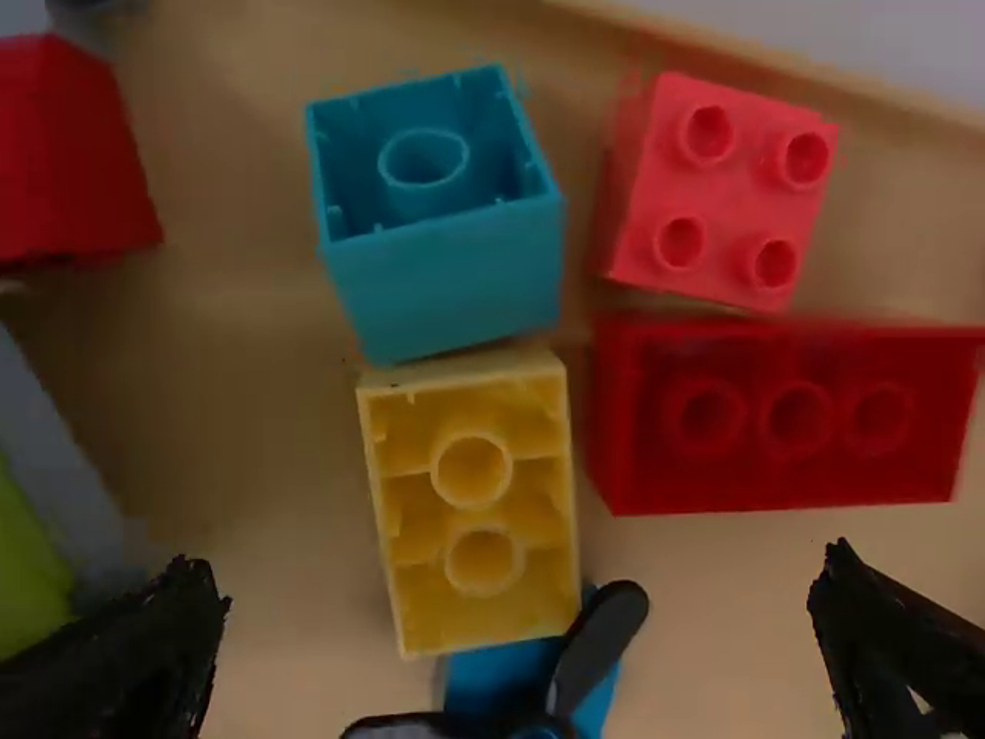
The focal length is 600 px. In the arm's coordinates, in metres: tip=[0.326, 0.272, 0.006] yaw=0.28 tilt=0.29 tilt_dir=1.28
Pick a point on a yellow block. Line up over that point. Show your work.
Yellow block: at (470, 499)
Where the gripper would land: (499, 560)
Offset right in the picture ≈ -0.005 m
Offset up in the picture ≈ 0.012 m
Picture right, in the arm's axes = (cos(yaw), sin(yaw)) = (cos(0.28), sin(0.28)) = (0.961, 0.276)
Picture up, in the arm's axes = (-sin(yaw), cos(yaw)) = (-0.276, 0.961)
Move = offset right · picture right + offset up · picture up = -0.005 · (0.961, 0.276) + 0.012 · (-0.276, 0.961) = (-0.008, 0.010) m
Goal = tip + move = (0.326, 0.272) + (-0.008, 0.010) = (0.318, 0.282) m
Length of the move = √((-0.008)² + 0.010²) = 0.013 m
Lined up before the move (within 0.02 m)? 0.013 < 0.02, so yes
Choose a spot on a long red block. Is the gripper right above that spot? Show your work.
Long red block: at (787, 417)
Where the gripper would land: (499, 560)
Offset right in the picture ≈ 0.053 m
Offset up in the picture ≈ 0.022 m
Picture right, in the arm's axes = (cos(yaw), sin(yaw)) = (cos(0.28), sin(0.28)) = (0.961, 0.276)
Picture up, in the arm's axes = (-sin(yaw), cos(yaw)) = (-0.276, 0.961)
Move = offset right · picture right + offset up · picture up = 0.053 · (0.961, 0.276) + 0.022 · (-0.276, 0.961) = (0.045, 0.036) m
Goal = tip + move = (0.326, 0.272) + (0.045, 0.036) = (0.371, 0.308) m
Length of the move = √(0.045² + 0.036²) = 0.058 m
Lined up (within 0.02 m)? 0.058 ≥ 0.02, so no
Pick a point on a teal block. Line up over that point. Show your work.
Teal block: at (437, 262)
Where the gripper would land: (499, 560)
Offset right in the picture ≈ -0.009 m
Offset up in the picture ≈ 0.052 m
Picture right, in the arm's axes = (cos(yaw), sin(yaw)) = (cos(0.28), sin(0.28)) = (0.961, 0.276)
Picture up, in the arm's axes = (-sin(yaw), cos(yaw)) = (-0.276, 0.961)
Move = offset right · picture right + offset up · picture up = -0.009 · (0.961, 0.276) + 0.052 · (-0.276, 0.961) = (-0.023, 0.047) m
Goal = tip + move = (0.326, 0.272) + (-0.023, 0.047) = (0.303, 0.319) m
Length of the move = √((-0.023)² + 0.047²) = 0.052 m
Lined up before the move (within 0.02 m)? 0.052 ≥ 0.02, so no
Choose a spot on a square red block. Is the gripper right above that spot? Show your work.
Square red block: at (719, 194)
Where the gripper would land: (499, 560)
Offset right in the picture ≈ 0.036 m
Offset up in the picture ≈ 0.061 m
Picture right, in the arm's axes = (cos(yaw), sin(yaw)) = (cos(0.28), sin(0.28)) = (0.961, 0.276)
Picture up, in the arm's axes = (-sin(yaw), cos(yaw)) = (-0.276, 0.961)
Move = offset right · picture right + offset up · picture up = 0.036 · (0.961, 0.276) + 0.061 · (-0.276, 0.961) = (0.018, 0.069) m
Goal = tip + move = (0.326, 0.272) + (0.018, 0.069) = (0.344, 0.341) m
Length of the move = √(0.018² + 0.069²) = 0.071 m
Lined up (within 0.02 m)? 0.071 ≥ 0.02, so no
